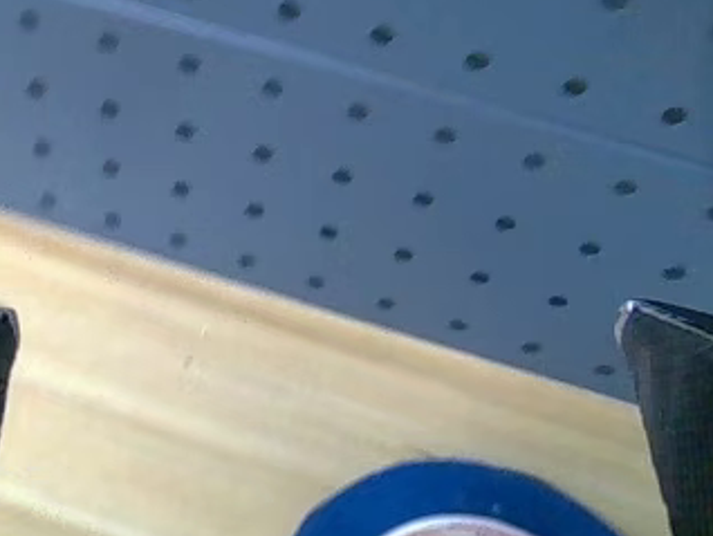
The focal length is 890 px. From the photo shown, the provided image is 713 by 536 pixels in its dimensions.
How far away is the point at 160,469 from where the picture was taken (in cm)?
25.2

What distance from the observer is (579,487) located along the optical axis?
27.2 cm

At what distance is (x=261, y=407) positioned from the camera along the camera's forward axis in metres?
0.272

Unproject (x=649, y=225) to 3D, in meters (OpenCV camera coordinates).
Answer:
(0.083, -0.012, 0.267)

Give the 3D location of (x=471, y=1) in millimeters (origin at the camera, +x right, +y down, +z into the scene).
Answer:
(28, -66, 224)

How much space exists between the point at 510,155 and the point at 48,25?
138mm

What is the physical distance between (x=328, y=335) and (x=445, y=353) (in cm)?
3.9

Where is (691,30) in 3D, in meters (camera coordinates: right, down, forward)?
(0.078, -0.056, 0.220)

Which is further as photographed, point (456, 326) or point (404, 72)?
point (456, 326)

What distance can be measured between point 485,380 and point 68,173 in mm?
154

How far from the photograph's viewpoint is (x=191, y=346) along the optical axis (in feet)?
0.926

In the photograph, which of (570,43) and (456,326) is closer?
(570,43)

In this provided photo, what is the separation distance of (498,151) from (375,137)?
0.114 feet

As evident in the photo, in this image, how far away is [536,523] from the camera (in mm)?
259

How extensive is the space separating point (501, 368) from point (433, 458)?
0.144 ft

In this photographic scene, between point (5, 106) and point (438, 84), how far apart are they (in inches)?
5.43

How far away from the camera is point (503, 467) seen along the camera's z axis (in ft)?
0.893

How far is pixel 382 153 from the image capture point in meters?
0.263

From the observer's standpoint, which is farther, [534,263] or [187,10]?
[534,263]

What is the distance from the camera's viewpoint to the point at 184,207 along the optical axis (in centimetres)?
29.3

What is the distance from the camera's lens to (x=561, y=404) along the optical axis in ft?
0.952
